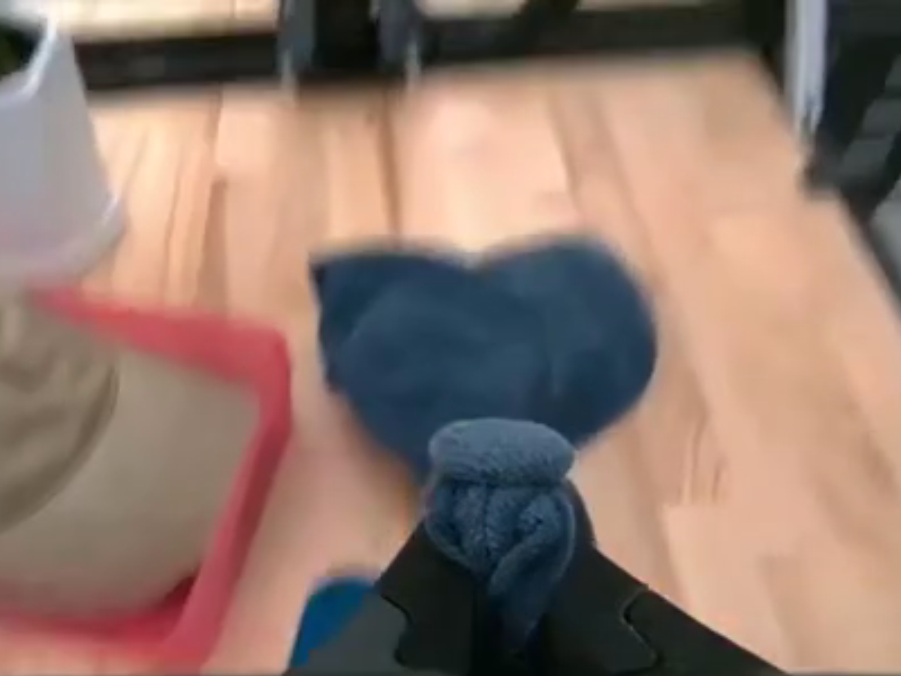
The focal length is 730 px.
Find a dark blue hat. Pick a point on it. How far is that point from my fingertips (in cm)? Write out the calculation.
Where the fingertips would meet: at (490, 540), depth: about 11.0 cm
Dark blue hat: at (485, 343), depth: about 40.3 cm
Ahead = object depth - fingertip depth = 40.3 - 11.0 = 29.3 cm
Right of the fingertips: about 2.4 cm
Down from the fingertips: about -5.7 cm
Total distance = sqrt(ahead^2 + right^2 + down^2) = sqrt(29.3^2 + 2.4^2 + (-5.7)^2) = 29.9 cm
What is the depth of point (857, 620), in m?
0.38
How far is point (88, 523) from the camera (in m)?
0.35
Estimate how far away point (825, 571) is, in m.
0.40
